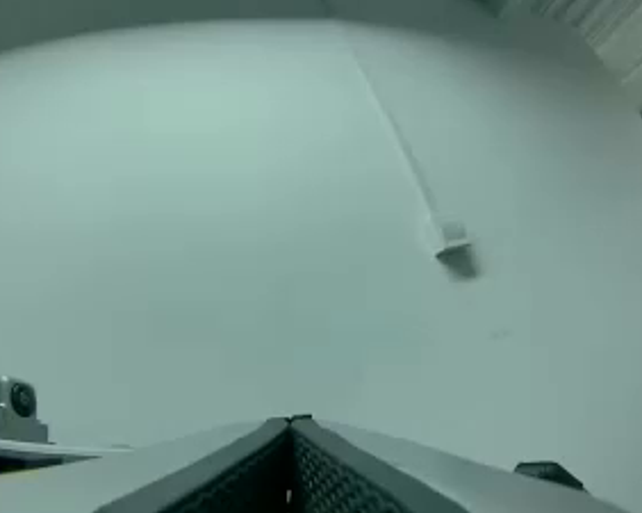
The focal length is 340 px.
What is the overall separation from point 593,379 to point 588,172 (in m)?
0.752

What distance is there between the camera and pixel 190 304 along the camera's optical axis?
2.034 ft

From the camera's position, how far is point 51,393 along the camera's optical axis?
0.490 meters

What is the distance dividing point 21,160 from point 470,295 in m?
1.102

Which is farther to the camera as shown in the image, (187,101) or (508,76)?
(508,76)

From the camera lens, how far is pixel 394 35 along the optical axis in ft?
3.535

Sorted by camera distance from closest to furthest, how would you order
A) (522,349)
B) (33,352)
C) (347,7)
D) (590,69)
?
(33,352) < (522,349) < (347,7) < (590,69)

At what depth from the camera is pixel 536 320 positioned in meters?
0.806

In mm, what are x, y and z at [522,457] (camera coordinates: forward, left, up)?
(676, -465, -460)

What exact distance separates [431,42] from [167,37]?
0.920 meters

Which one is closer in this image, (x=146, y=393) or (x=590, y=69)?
(x=146, y=393)

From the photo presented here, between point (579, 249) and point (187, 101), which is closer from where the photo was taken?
point (187, 101)

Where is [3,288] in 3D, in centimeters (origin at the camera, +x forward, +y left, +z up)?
(52.4, 62.7, -7.1)

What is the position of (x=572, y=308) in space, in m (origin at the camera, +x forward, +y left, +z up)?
(0.853, -0.705, -0.151)

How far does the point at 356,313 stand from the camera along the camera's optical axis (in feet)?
2.286

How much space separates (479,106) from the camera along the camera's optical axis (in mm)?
1042

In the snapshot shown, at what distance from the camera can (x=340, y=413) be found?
2.035 feet

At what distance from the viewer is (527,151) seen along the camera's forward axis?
1024 millimetres

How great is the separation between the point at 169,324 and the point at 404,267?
504 mm

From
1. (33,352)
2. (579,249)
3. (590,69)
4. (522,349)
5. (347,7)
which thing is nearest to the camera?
(33,352)

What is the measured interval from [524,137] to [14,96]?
1.557 m

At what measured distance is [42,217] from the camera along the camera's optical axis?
592 millimetres

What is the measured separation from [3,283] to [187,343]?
0.406 metres
